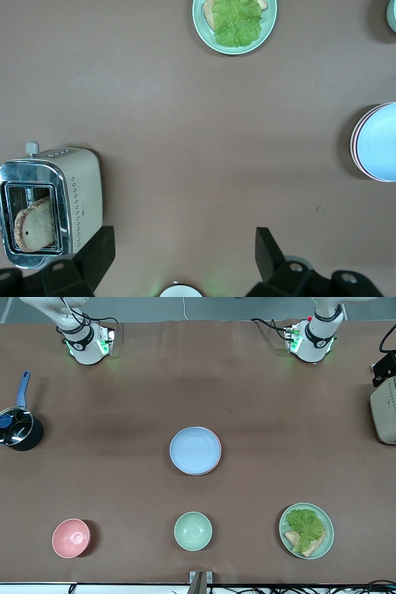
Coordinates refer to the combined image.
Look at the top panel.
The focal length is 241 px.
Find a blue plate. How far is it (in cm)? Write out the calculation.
Pixel: (378, 143)
Edges: (376, 112), (376, 177)
Size in pixels = 177 - 112 = 65 px
Physical size ~ 16.6 cm
Depth = focal length * physical size / size in pixels = 241 * 16.6 / 65 = 61.5 cm
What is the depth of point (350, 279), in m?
0.094
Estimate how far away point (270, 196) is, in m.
0.652
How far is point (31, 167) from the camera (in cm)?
48.4
